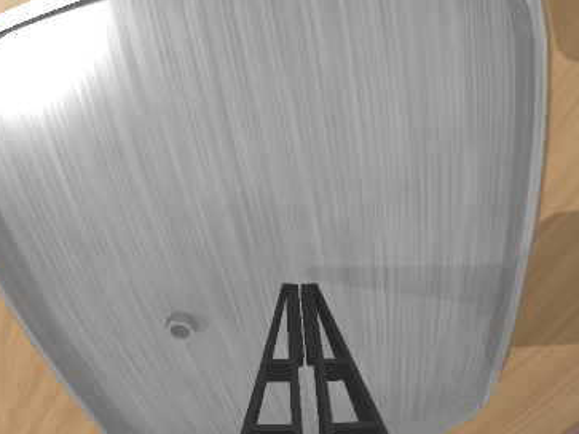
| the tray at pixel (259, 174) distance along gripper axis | 0.009 metres |
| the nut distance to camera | 0.135 metres |
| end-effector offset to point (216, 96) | 0.022 metres to the left, then 0.054 metres up, then 0.009 metres forward |
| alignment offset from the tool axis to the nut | 0.040 metres to the left, then 0.026 metres down |
